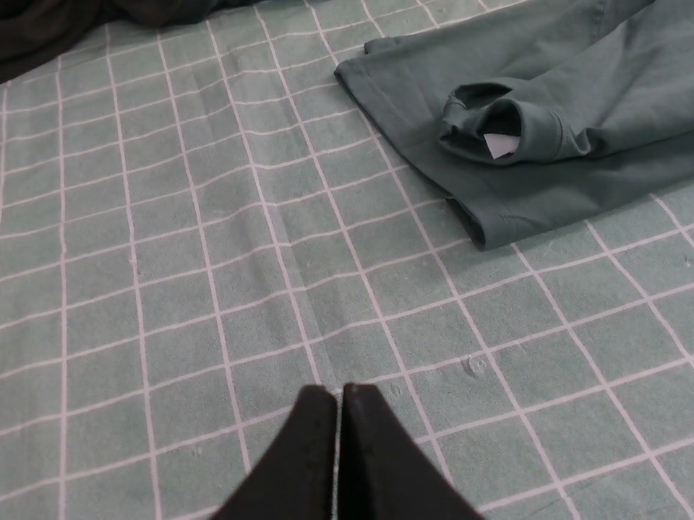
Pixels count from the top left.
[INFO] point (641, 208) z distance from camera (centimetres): 41.9
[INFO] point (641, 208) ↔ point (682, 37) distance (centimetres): 14.4
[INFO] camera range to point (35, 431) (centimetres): 36.1
